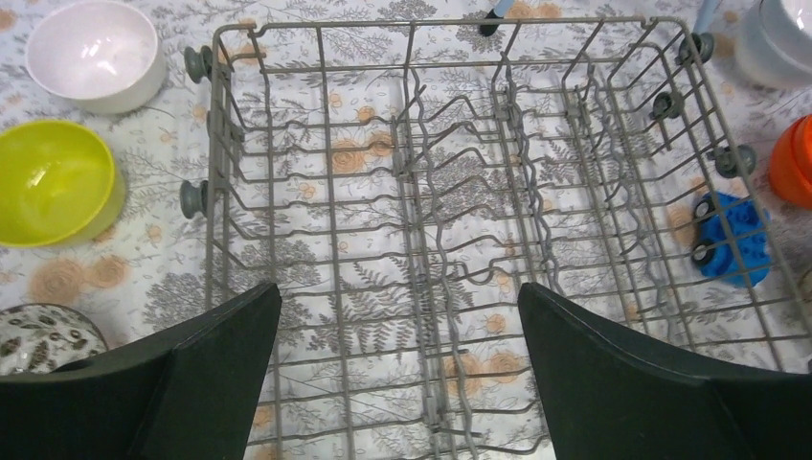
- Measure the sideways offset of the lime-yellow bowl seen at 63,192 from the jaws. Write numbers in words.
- twelve inches to the left
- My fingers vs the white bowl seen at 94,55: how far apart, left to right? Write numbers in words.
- twelve inches to the left
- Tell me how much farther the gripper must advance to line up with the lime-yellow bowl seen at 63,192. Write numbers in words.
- seven inches
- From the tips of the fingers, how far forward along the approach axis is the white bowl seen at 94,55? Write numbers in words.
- twelve inches
